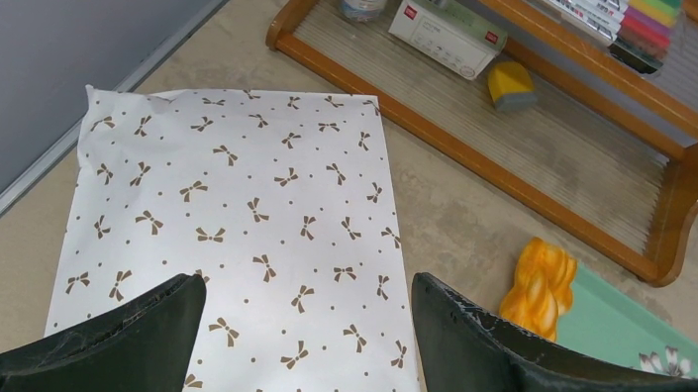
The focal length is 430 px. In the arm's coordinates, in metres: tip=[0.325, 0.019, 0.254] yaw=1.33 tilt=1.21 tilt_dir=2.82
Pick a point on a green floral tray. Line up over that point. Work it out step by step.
Green floral tray: at (608, 329)
Going straight down, the gripper lands at: (273, 318)
Offset right in the picture ≈ 0.358 m
Offset up in the picture ≈ 0.013 m, after correcting for the viewing angle (in raw pixels, the point is below the landing spot)
Picture right, in the arm's axes = (cos(yaw), sin(yaw)) = (cos(1.33), sin(1.33)) = (0.238, 0.971)
Picture up, in the arm's axes = (-sin(yaw), cos(yaw)) = (-0.971, 0.238)
Move = offset right * picture right + offset up * picture up = 0.358 * (0.238, 0.971) + 0.013 * (-0.971, 0.238) = (0.073, 0.351) m
New position = tip + move = (0.325, 0.019) + (0.073, 0.351) = (0.398, 0.370) m
Distance to move = sqrt(0.073^2 + 0.351^2) = 0.359 m
Lined up before moving (within 0.02 m)? 0.359 >= 0.02, so no
